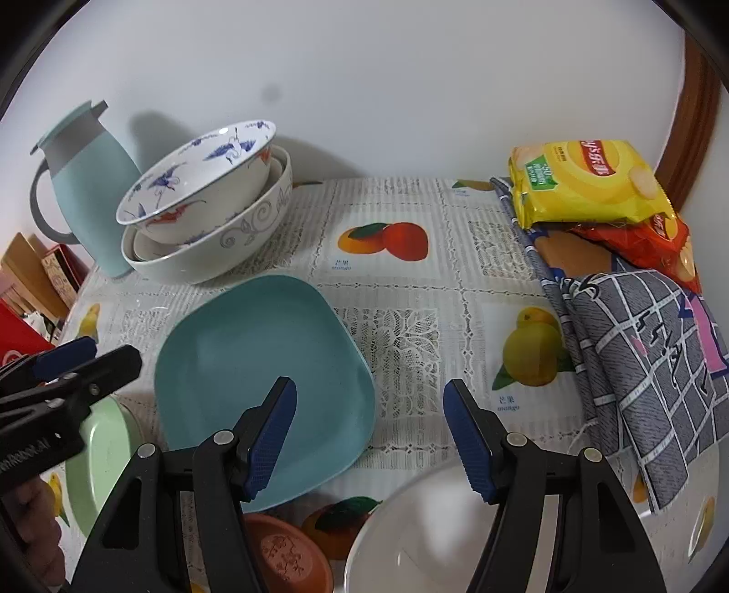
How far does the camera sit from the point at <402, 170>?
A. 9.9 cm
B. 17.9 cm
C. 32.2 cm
C
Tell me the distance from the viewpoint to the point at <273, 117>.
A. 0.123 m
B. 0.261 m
B
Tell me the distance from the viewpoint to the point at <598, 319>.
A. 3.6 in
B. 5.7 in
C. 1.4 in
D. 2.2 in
B
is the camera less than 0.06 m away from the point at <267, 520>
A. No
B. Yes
A
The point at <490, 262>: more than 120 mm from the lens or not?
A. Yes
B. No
A
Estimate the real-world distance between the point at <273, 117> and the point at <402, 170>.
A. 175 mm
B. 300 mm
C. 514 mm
A
